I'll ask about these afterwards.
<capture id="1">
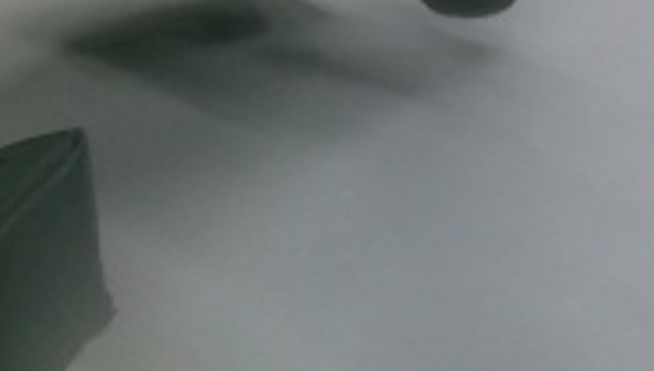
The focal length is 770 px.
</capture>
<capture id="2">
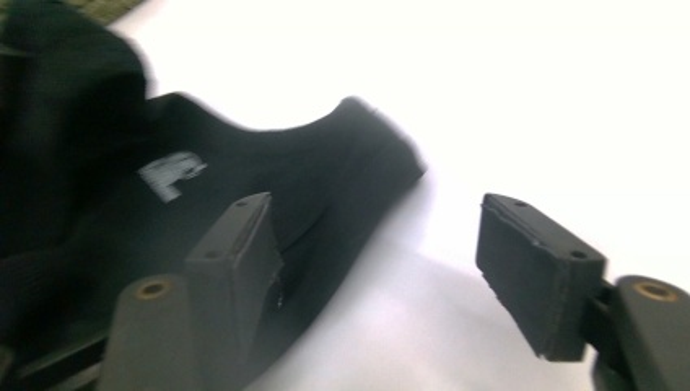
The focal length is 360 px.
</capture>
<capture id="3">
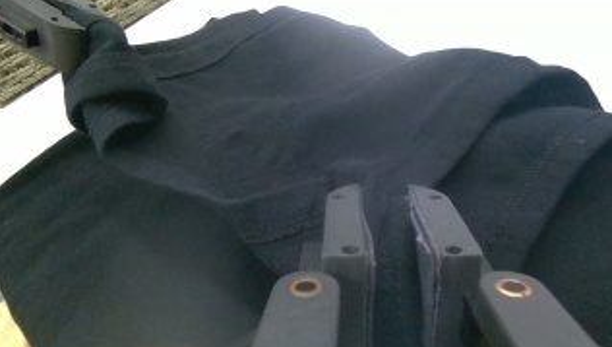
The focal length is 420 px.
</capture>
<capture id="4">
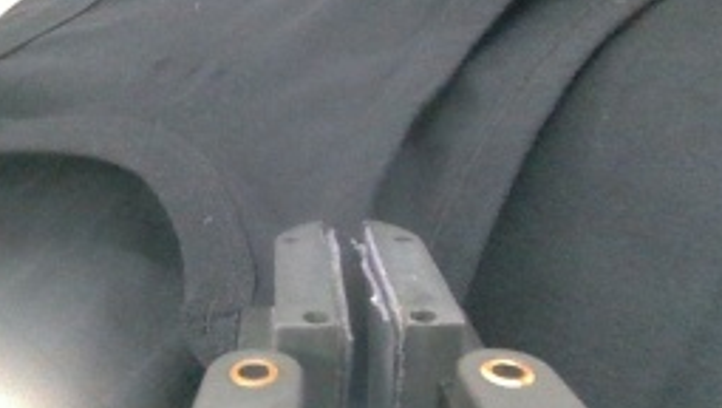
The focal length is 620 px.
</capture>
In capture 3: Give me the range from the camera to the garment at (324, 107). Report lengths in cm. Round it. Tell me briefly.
The distance from the camera to the garment at (324, 107) is 20cm.
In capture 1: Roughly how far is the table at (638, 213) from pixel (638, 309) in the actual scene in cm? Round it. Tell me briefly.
Taking depth into account, the table at (638, 213) and pixel (638, 309) are 4cm apart.
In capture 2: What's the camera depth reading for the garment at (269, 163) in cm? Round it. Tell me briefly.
The garment at (269, 163) has a depth from the camera of 17cm.
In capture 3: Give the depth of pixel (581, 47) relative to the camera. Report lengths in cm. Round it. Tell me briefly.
The range from the camera to pixel (581, 47) is 22cm.
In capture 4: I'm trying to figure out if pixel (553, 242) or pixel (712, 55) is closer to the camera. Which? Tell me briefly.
For pixel (553, 242) versus pixel (712, 55), closer to the camera is pixel (553, 242).
